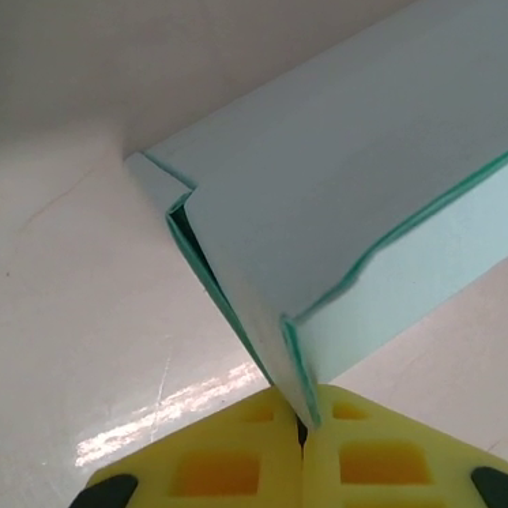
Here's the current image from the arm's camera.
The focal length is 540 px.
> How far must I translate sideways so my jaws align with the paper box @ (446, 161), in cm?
right 1.8
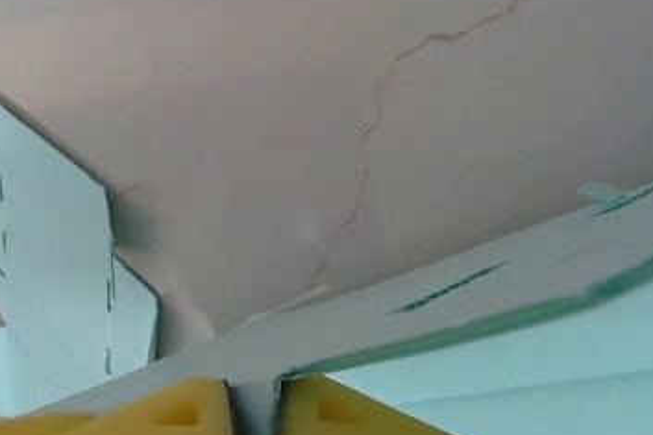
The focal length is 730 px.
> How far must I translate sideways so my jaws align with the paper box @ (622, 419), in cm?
right 8.8
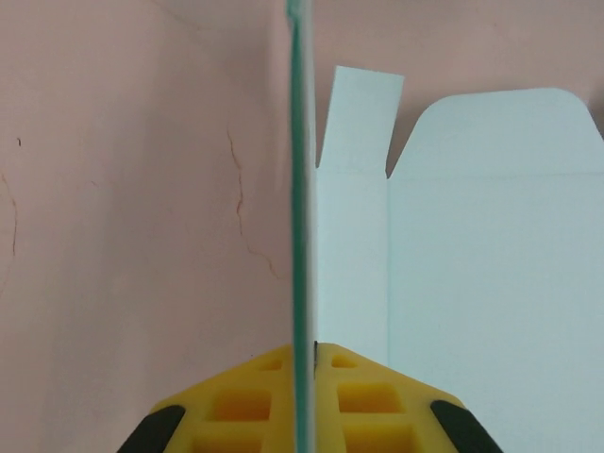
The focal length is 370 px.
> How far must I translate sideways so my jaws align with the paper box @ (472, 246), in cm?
right 8.3
